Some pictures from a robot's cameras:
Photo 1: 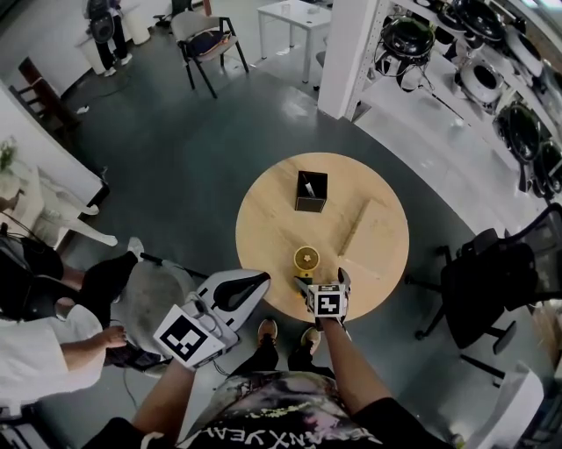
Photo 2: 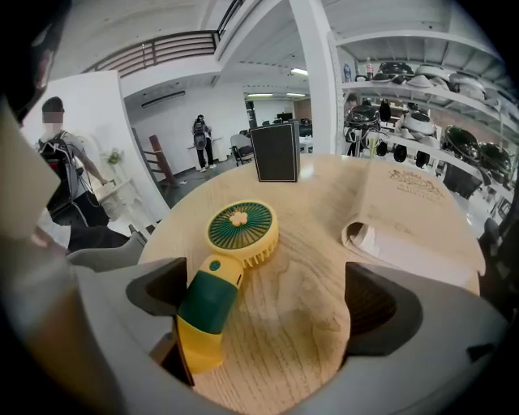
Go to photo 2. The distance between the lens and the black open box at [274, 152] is 229 mm.
